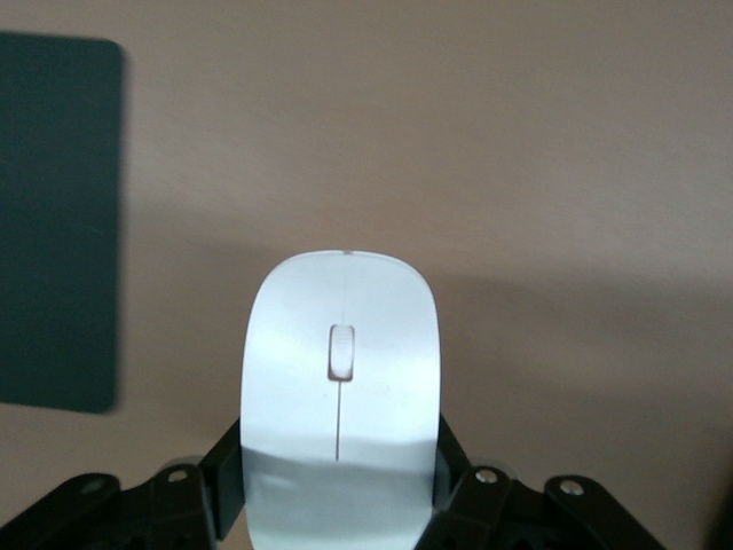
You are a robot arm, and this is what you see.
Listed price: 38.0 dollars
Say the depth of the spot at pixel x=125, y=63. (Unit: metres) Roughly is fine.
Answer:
~0.23m.
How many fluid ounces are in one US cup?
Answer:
There are 8 US fluid ounces in one US cup.
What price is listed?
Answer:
38.0 dollars
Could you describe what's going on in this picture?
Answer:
A white computer mouse sits between the black jaws of a gripper at the bottom of the view, above a plain beige-brown surface. A flat, dark green object with rounded corners lies at the left edge. Soft shadows fall across the surface.
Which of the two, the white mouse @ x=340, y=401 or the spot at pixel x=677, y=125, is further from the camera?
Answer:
The spot at pixel x=677, y=125.
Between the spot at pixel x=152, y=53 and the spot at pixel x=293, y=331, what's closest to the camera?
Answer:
The spot at pixel x=293, y=331.
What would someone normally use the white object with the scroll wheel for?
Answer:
It is used to move a pointer and click on things on a computer.
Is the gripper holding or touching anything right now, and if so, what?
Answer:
A white computer mouse
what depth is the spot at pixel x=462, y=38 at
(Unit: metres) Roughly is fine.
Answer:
~0.22m.
